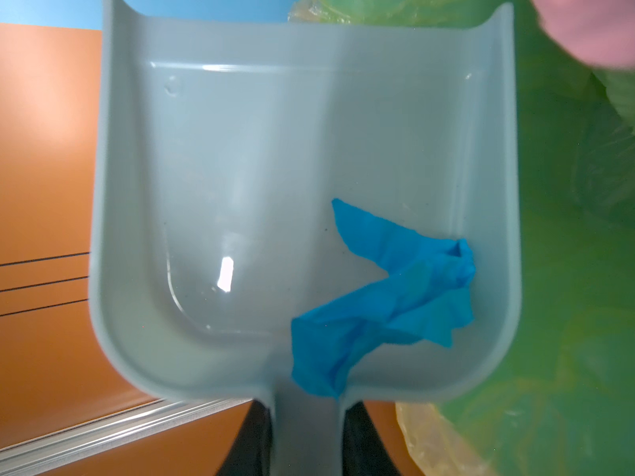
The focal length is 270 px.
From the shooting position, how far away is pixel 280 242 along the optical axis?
0.340ft

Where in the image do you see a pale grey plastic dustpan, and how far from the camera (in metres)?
(224, 165), 0.101 metres

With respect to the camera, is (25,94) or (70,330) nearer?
(25,94)

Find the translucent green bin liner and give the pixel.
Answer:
(595, 288)

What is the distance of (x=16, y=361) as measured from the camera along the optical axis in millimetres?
368

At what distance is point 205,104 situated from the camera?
0.100 m

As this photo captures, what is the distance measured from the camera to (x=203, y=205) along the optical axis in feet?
0.331

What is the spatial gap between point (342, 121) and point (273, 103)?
28 millimetres

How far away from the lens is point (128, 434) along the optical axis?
0.534m

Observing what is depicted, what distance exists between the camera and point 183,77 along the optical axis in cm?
9.9

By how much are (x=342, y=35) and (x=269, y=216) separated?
0.071m

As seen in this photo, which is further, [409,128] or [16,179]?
[16,179]

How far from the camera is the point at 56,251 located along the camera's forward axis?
0.977ft

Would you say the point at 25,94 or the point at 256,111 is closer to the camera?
the point at 256,111

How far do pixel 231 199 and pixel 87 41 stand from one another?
234mm

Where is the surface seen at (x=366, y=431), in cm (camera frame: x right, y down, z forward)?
(1.3, 5.0, 7.5)

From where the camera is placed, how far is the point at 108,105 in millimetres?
85

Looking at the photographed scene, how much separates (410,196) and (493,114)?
0.122ft

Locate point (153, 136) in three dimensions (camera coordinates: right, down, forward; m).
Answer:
(-0.063, -0.036, 0.098)
